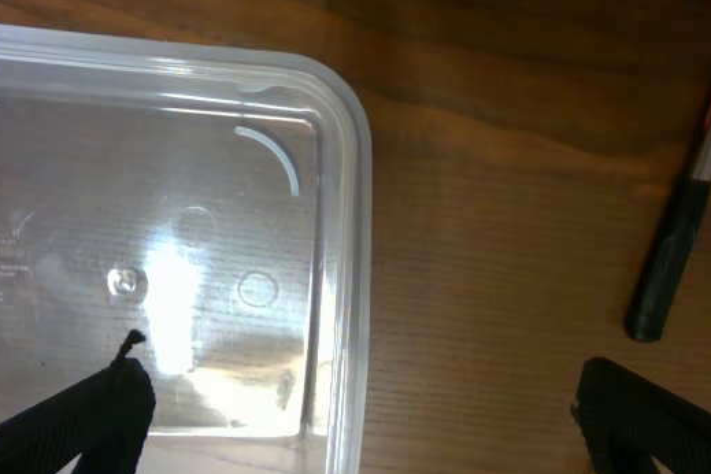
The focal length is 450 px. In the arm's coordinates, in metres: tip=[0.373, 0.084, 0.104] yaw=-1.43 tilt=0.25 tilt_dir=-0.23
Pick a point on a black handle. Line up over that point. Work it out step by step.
Black handle: at (680, 225)
Spot straight below the gripper: (338, 258)
Offset right in the image ≈ 0.160 m
Offset up in the image ≈ 0.018 m
Image right, in the arm's axes = (cos(yaw), sin(yaw)) = (cos(-1.43), sin(-1.43)) = (0.140, -0.990)
Image up, in the arm's axes = (-sin(yaw), cos(yaw)) = (0.990, 0.140)
Move = offset right × image right + offset up × image up = 0.160 × (0.140, -0.990) + 0.018 × (0.990, 0.140) = (0.040, -0.156) m
New position = tip + move = (0.373, 0.084) + (0.040, -0.156) = (0.413, -0.072) m
Distance to move = √(0.040² + (-0.156)²) = 0.161 m
Lined up before the move (within 0.02 m)? 0.161 ≥ 0.02, so no
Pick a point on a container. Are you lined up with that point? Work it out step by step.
Container: at (150, 166)
Spot straight below the gripper: (338, 258)
Offset right in the image ≈ -0.082 m
Offset up in the image ≈ 0.043 m
Image right, in the arm's axes = (cos(yaw), sin(yaw)) = (cos(-1.43), sin(-1.43)) = (0.140, -0.990)
Image up, in the arm's axes = (-sin(yaw), cos(yaw)) = (0.990, 0.140)
Move = offset right × image right + offset up × image up = -0.082 × (0.140, -0.990) + 0.043 × (0.990, 0.140) = (0.031, 0.087) m
New position = tip + move = (0.373, 0.084) + (0.031, 0.087) = (0.404, 0.171) m
Distance to move = √(0.031² + 0.087²) = 0.092 m
Lined up (within 0.02 m)? 0.092 ≥ 0.02, so no
